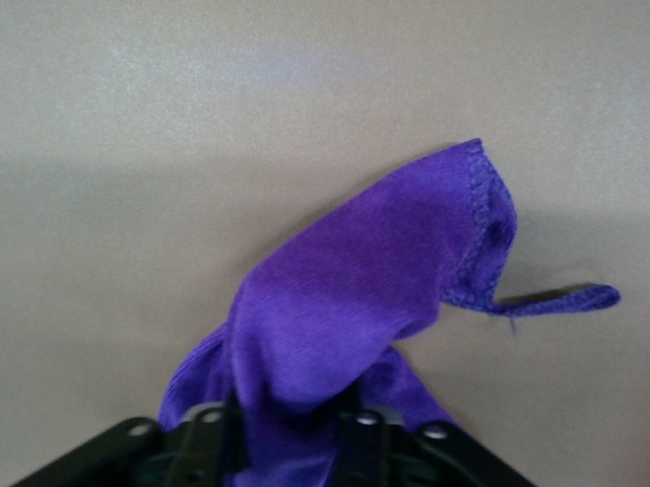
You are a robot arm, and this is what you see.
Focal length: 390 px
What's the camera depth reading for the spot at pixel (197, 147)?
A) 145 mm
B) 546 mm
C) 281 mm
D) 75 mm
A

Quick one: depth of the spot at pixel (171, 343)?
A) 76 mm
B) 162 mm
B

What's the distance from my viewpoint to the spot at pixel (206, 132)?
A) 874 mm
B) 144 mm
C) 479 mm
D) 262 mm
B

